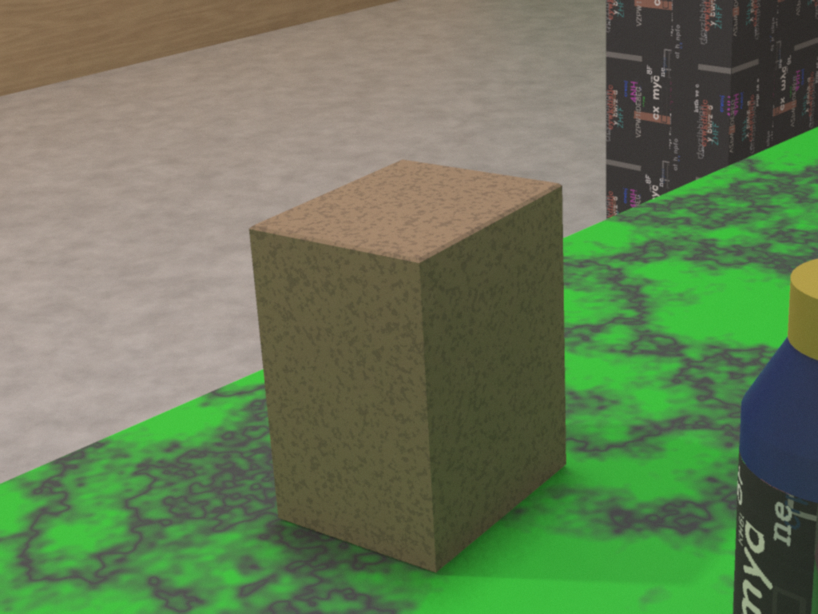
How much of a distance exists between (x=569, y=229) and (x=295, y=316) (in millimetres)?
2202

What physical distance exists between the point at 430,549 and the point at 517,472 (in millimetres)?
41

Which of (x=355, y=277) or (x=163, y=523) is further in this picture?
(x=163, y=523)

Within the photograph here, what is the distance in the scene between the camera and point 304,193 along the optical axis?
283.1 cm

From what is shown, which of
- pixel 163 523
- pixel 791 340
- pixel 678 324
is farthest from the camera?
pixel 678 324

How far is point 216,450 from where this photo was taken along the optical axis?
17.62 inches

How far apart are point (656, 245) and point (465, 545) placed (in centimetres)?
24.7

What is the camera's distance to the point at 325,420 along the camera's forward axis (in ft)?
1.25

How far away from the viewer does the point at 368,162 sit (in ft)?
9.86

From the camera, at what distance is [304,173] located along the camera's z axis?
2.96 meters

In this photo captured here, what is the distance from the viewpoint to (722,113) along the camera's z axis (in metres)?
1.92

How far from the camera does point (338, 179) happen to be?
2904mm

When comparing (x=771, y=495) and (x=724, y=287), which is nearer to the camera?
(x=771, y=495)

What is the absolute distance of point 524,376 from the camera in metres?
0.40

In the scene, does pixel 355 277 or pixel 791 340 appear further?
pixel 355 277

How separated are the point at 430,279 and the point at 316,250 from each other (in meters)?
0.03

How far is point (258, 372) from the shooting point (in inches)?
19.68

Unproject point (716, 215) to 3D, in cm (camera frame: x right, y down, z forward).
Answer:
(13.6, -4.0, 62.8)

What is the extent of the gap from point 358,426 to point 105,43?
148.01 inches

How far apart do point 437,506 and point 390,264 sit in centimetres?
6.7

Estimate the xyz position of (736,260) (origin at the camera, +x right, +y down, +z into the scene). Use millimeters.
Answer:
(132, -19, 576)

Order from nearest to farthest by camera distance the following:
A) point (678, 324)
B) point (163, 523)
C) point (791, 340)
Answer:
1. point (791, 340)
2. point (163, 523)
3. point (678, 324)

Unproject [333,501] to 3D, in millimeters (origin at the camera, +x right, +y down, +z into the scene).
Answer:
(-21, 53, 389)
